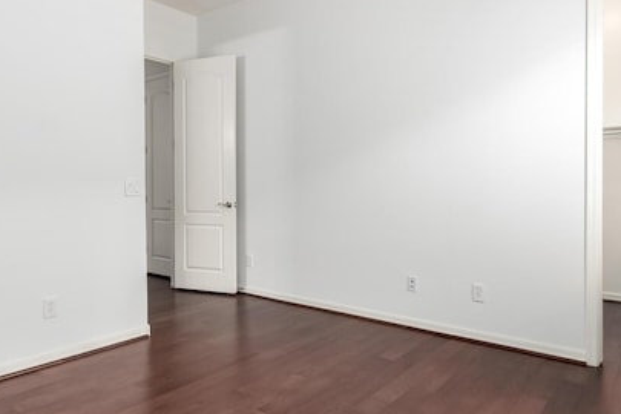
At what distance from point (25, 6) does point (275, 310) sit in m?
2.95

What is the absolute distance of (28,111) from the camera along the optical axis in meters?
2.80

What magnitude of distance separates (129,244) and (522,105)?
9.59 feet

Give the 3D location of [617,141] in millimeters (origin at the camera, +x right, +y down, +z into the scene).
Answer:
(2873, -615, 4278)

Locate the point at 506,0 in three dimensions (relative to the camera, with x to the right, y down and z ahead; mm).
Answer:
(1348, -1419, 3100)

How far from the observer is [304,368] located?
2.85m

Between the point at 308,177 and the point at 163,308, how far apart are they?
180cm

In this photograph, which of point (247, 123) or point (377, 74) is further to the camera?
point (247, 123)

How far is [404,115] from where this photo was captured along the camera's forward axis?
143 inches

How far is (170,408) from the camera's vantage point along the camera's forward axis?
235 cm

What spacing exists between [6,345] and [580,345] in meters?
3.49

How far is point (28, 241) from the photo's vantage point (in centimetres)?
283

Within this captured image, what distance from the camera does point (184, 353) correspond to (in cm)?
312

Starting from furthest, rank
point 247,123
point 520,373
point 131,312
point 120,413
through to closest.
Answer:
point 247,123
point 131,312
point 520,373
point 120,413

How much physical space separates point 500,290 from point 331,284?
4.81 ft

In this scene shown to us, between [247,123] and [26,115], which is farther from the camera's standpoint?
[247,123]

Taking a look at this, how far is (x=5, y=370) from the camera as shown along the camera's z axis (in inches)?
108

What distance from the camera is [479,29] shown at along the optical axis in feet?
10.6

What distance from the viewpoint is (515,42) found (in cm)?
308

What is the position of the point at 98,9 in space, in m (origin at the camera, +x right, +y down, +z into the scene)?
(-1.45, -1.36, 3.11)

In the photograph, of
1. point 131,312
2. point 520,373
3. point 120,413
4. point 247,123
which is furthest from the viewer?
point 247,123

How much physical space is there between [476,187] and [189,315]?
102 inches

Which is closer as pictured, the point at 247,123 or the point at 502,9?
the point at 502,9
